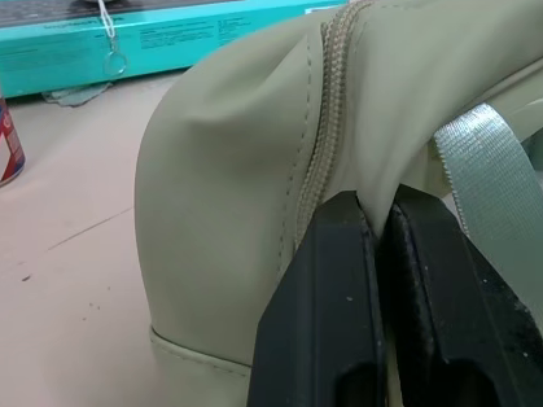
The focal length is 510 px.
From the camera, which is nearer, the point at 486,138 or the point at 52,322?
the point at 486,138

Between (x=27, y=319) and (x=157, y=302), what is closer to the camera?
(x=157, y=302)

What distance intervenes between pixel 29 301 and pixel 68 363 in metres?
0.045

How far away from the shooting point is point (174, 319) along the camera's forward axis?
0.438ft

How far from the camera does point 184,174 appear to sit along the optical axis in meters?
0.122

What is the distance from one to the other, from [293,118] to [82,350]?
166mm

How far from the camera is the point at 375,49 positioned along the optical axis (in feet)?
0.340

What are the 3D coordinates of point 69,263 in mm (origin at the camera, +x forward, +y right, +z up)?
(271, -101, -30)

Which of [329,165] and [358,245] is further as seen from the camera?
[329,165]

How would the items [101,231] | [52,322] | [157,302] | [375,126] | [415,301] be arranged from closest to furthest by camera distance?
[415,301] < [375,126] < [157,302] < [52,322] < [101,231]

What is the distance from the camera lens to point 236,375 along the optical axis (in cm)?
12.8

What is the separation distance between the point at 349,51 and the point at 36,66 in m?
0.347

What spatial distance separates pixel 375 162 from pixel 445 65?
1.01 inches

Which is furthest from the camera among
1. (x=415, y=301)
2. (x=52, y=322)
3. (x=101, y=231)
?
(x=101, y=231)

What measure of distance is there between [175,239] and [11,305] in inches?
6.25

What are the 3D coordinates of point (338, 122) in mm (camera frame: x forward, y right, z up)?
(105, 14, 17)

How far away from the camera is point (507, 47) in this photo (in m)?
0.103

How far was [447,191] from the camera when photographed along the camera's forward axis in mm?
103

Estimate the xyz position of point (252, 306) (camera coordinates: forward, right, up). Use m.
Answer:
(0.121, -0.004, -0.024)

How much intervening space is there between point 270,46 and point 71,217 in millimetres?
219

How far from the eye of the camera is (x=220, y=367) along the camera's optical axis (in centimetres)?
13.0

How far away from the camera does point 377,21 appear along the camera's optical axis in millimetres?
108

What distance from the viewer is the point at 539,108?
0.110 meters
